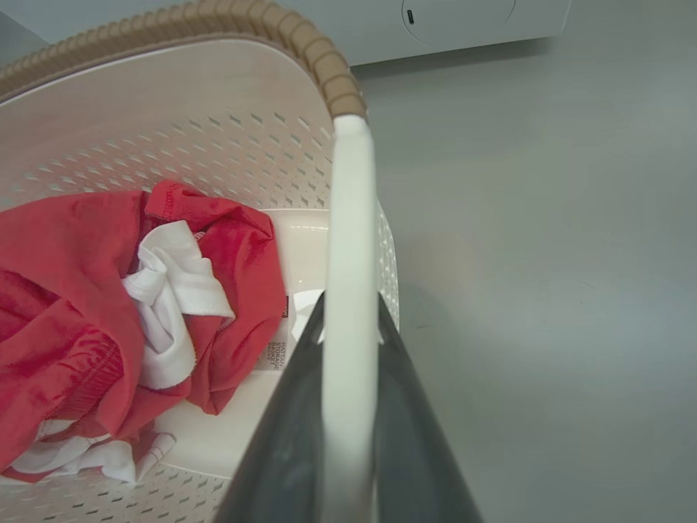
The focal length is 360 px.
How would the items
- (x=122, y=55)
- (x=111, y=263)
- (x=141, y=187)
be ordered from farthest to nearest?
(x=141, y=187) > (x=111, y=263) > (x=122, y=55)

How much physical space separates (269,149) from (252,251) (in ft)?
0.255

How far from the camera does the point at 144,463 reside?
23.6 centimetres

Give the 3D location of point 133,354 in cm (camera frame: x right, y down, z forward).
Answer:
(-11.2, 4.9, 18.7)

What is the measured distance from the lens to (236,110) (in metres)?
0.182

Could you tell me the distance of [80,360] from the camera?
7.11 inches

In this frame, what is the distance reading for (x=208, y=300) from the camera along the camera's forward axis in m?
0.222

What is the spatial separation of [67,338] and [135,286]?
1.61 inches

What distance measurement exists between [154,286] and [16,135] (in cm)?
11.4

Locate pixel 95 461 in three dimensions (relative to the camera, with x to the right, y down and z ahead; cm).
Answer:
(-16.4, 12.9, 22.3)

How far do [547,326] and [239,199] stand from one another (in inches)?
10.80

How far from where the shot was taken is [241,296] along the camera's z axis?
0.245 meters

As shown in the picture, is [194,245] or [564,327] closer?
[194,245]

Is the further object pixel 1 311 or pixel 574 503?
pixel 574 503

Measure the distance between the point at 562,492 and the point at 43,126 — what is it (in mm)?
448

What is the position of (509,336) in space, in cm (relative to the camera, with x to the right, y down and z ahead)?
(14.2, 6.6, 30.4)

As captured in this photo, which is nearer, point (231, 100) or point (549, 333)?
point (231, 100)

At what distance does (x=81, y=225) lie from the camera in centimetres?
21.0

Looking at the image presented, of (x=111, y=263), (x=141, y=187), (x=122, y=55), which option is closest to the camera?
(x=122, y=55)

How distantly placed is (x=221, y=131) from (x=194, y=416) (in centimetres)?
19.4

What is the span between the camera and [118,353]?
18.9cm

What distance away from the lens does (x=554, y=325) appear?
0.301 meters

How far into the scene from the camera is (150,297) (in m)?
0.202
